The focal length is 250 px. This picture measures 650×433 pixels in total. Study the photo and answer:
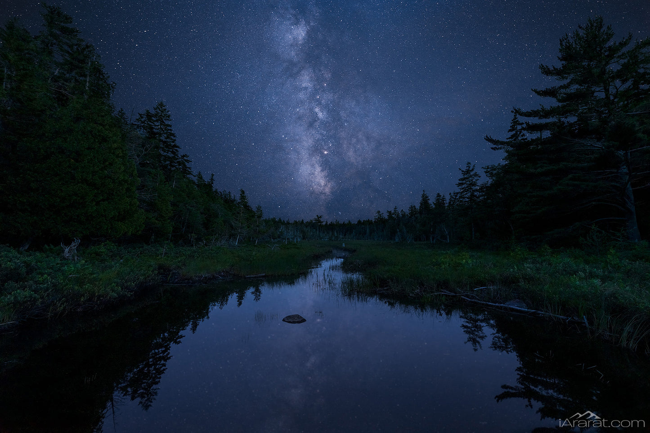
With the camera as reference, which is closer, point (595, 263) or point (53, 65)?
point (595, 263)

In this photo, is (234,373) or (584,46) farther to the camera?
(584,46)

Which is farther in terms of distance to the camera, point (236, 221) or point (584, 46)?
point (236, 221)

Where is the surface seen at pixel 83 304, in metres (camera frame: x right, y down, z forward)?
(-10.68, 3.90, 11.00)

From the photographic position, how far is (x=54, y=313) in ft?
32.7

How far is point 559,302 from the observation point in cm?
966

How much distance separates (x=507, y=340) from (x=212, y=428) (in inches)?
358

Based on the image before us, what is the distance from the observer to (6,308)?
327 inches

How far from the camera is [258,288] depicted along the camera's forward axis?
57.9ft

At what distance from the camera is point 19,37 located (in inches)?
900

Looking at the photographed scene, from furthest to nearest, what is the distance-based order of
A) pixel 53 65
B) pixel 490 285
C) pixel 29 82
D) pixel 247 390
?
pixel 53 65 > pixel 29 82 > pixel 490 285 > pixel 247 390

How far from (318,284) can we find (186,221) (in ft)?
90.5

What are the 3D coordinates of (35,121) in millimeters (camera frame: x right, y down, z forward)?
(-19980, -6531, 17125)

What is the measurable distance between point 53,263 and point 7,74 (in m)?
19.3

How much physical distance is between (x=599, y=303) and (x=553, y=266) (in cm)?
539

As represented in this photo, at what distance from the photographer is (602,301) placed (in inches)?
318

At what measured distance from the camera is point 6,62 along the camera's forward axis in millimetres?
20156

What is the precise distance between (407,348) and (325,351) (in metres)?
2.70

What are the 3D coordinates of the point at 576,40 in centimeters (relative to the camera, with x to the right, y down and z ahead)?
(2179, -1526, 2152)

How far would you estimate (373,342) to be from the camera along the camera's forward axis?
8641 mm

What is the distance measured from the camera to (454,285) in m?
13.7

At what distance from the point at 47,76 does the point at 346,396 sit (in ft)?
116

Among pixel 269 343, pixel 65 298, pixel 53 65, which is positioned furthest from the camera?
pixel 53 65
